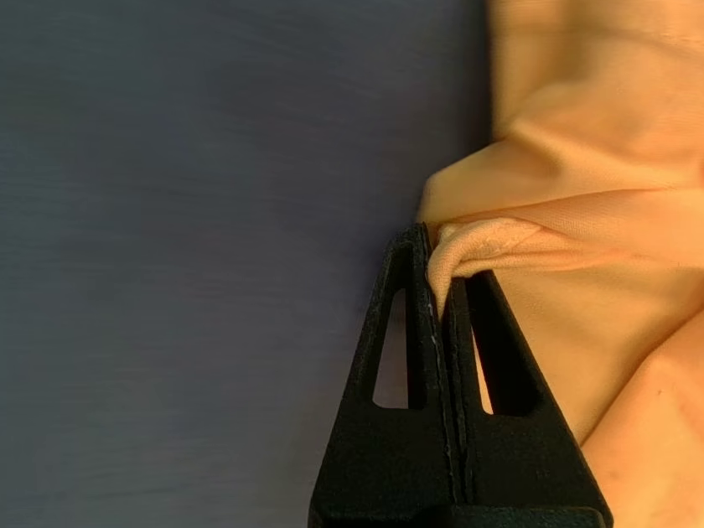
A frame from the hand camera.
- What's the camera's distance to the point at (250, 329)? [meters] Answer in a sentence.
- From the lens, the point at (250, 329) is about 0.14 m away.
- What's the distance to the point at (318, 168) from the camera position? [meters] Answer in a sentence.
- The point at (318, 168) has a depth from the camera of 0.13 m.
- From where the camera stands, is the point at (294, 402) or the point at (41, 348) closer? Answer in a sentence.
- Between the point at (294, 402) and the point at (41, 348), the one more in the foreground is the point at (41, 348).
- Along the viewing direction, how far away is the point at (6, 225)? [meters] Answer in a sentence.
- Measured from the camera, the point at (6, 225) is 0.12 m away.
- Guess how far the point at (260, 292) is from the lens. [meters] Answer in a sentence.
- The image puts the point at (260, 292) at a depth of 0.13 m.
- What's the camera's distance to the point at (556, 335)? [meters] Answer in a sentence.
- The point at (556, 335) sits 0.15 m from the camera.
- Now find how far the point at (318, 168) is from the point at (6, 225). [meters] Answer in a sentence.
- Measured point to point, the point at (6, 225) and the point at (318, 168) are 0.07 m apart.
